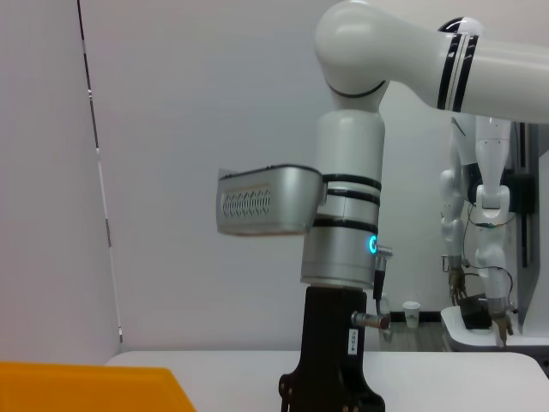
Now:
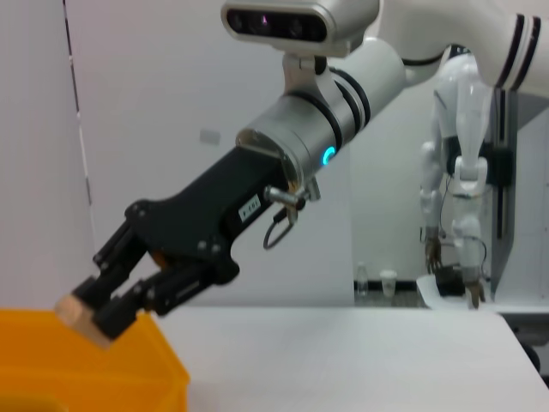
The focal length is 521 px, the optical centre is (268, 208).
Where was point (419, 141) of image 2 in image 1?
[438, 167]
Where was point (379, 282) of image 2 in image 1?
[402, 313]
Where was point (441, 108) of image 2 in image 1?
[459, 135]
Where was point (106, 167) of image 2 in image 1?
[125, 209]
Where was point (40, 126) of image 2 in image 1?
[60, 171]
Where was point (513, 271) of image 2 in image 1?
[541, 301]
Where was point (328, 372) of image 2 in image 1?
out of view
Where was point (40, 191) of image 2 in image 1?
[60, 236]
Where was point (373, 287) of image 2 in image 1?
[396, 319]
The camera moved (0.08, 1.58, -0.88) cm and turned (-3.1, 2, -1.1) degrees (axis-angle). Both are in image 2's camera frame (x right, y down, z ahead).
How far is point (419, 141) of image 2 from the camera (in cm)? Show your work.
Match in image 1: (438, 167)
Lens distortion: small
Corrected for the turn = (438, 167) rotated by (3.1, -2, 1.1) degrees = (420, 142)
Shift in x = 420 − 419 = 1 px, too small to triangulate
Estimated depth ≈ 258.9 cm
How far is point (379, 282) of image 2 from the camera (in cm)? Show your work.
Match in image 1: (402, 313)
Lens distortion: small
Corrected for the turn = (402, 313) rotated by (3.1, -2, 1.1) degrees = (380, 286)
Shift in y = 286 − 282 = 4 px, too small to triangulate
Estimated depth ≈ 287.2 cm
